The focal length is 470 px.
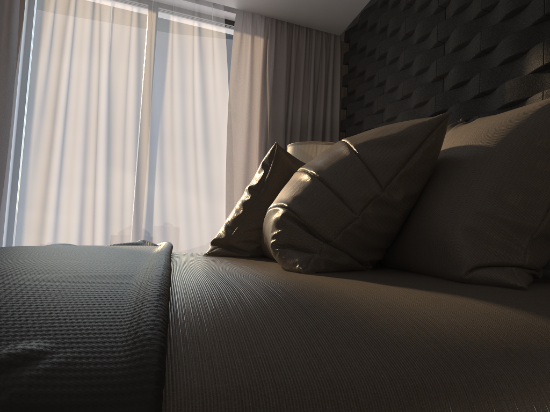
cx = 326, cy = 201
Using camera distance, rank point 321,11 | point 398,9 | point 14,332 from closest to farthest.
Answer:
point 14,332 < point 398,9 < point 321,11

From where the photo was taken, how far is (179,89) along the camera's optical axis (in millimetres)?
3672

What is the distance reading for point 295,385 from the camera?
48 centimetres

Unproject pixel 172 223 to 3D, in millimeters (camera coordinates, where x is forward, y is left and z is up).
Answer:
(3567, 1169, -171)

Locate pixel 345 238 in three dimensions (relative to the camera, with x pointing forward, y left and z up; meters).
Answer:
(1.15, -0.04, -0.09)

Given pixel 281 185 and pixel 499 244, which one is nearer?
pixel 499 244

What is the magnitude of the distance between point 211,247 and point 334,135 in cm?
270

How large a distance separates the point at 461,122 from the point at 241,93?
2.62 metres

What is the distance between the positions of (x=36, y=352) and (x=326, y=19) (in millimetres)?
3903

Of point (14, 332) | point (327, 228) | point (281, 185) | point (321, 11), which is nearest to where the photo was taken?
point (14, 332)

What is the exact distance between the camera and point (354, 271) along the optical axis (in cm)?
118

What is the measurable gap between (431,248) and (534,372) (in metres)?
0.54

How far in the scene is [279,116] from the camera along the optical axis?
3949mm

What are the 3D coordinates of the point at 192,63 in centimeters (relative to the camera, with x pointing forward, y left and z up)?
(369, 105, 108)

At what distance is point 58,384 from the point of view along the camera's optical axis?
15.8 inches

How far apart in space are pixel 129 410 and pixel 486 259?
2.50ft

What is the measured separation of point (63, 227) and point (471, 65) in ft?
9.24

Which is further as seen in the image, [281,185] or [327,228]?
[281,185]

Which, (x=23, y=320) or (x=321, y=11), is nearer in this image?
(x=23, y=320)

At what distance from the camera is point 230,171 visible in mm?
3783

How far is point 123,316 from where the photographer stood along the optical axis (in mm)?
521

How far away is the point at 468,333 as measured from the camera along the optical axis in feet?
2.07

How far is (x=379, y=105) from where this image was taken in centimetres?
331
